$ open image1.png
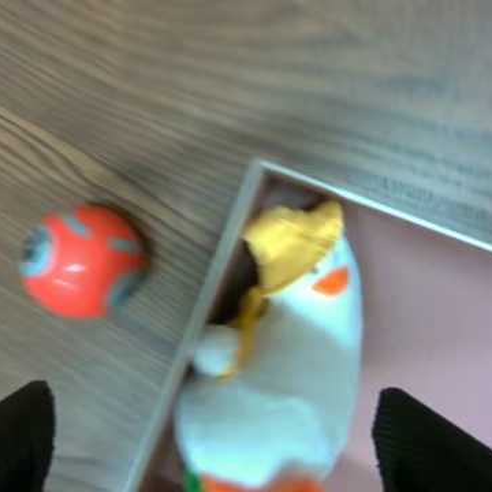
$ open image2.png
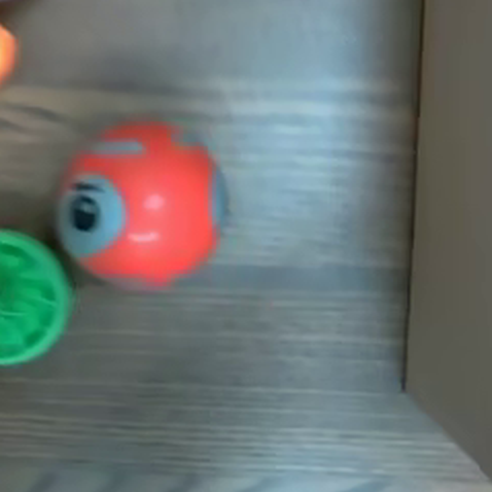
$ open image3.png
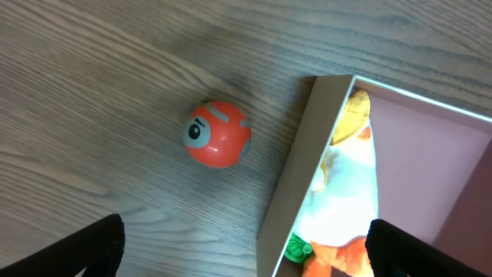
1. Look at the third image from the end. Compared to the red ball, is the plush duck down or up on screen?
Down
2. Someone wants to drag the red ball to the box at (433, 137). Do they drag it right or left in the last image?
Right
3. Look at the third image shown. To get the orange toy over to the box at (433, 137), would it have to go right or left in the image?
Right
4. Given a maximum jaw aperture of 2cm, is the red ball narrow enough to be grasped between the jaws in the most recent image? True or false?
False
